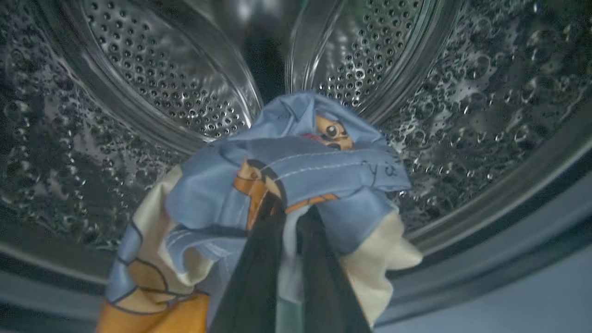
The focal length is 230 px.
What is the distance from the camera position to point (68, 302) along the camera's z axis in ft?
0.442

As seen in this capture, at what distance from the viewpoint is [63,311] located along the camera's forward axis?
0.130m

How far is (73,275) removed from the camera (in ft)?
0.475

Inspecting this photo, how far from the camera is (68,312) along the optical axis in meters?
0.132

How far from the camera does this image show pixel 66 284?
0.456ft

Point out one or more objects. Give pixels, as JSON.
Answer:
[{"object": "drum", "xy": [162, 83]}]

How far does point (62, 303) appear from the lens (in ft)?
0.434
